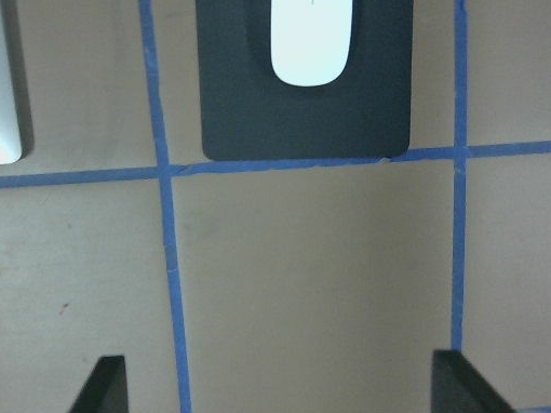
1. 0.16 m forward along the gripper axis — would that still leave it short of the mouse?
Yes.
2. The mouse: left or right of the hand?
Right.
